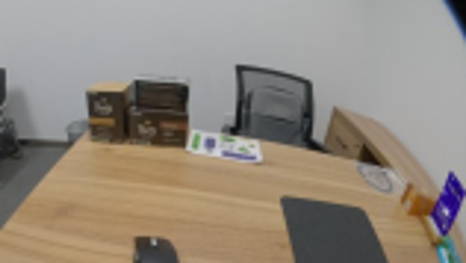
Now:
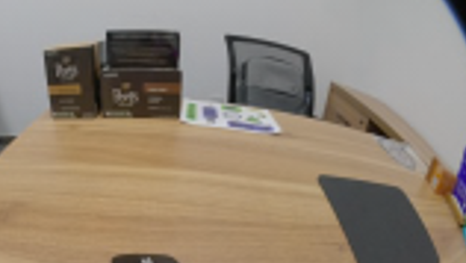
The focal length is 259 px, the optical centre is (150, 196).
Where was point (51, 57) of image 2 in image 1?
[92, 96]
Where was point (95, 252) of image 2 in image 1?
[124, 234]
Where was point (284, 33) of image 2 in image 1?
[294, 58]
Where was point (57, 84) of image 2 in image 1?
[96, 117]
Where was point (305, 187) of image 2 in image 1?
[268, 204]
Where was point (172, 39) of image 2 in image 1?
[183, 90]
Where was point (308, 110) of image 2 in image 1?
[305, 136]
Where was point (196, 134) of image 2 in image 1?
[196, 161]
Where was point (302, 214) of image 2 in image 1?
[259, 222]
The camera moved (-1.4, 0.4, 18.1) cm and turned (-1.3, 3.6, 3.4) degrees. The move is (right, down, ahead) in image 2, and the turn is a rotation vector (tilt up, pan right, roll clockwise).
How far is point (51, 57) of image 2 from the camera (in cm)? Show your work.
In image 1: (92, 96)
Lens distortion: too large to triangulate
Estimated depth ~ 39.8 cm
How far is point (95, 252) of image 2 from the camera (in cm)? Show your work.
In image 1: (124, 234)
Lens distortion: small
Corrected for the turn = (124, 234) rotated by (1.3, -3.6, -3.4) degrees = (110, 230)
Shift in y = 230 - 252 = -22 px
Pixels from centre = 230 - 196 = 34 px
Depth = (focal length * move down - pixels from centre * move ahead) / shift = (259 * 0.4 - 34 * 18.1) / (-22) = (103.6 - 615.4) / (-22) = -511.8 / (-22) = 23.3 cm
